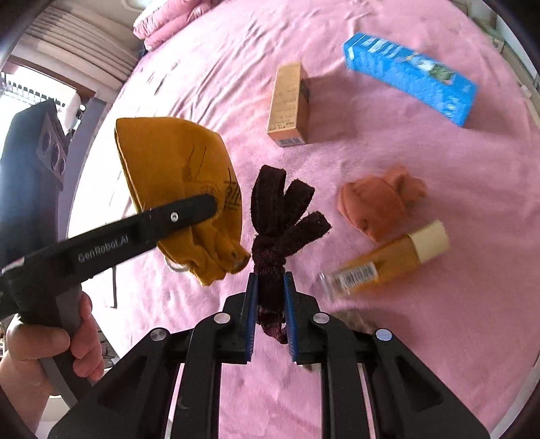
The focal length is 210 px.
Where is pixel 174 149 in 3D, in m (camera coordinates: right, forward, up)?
(-0.067, 0.129, 0.055)

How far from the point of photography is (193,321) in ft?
0.856

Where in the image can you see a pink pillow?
(162, 20)

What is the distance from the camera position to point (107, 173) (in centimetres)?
57.0

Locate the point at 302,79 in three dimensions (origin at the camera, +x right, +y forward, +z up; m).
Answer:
(0.045, 0.217, 0.191)

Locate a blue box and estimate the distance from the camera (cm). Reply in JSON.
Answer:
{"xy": [411, 76], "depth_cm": 14.4}

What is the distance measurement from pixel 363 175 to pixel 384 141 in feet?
0.162

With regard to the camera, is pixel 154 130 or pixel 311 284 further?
pixel 311 284

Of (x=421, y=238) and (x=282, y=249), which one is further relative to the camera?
(x=421, y=238)

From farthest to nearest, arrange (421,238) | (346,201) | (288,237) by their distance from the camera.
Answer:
(346,201) → (421,238) → (288,237)

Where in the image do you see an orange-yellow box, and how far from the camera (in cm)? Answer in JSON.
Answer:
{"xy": [287, 107], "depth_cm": 20.9}

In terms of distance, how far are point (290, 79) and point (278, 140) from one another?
0.089 metres

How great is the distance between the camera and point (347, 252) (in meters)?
0.188

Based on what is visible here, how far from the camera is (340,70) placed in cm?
22.2

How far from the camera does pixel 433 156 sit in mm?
157

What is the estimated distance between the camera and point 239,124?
0.945ft

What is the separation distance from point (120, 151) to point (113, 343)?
59.1 cm

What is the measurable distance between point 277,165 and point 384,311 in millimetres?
199

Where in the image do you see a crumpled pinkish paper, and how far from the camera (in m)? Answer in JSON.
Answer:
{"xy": [377, 202], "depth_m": 0.152}

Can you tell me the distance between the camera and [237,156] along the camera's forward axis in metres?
0.276

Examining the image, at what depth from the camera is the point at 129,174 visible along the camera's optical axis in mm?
109
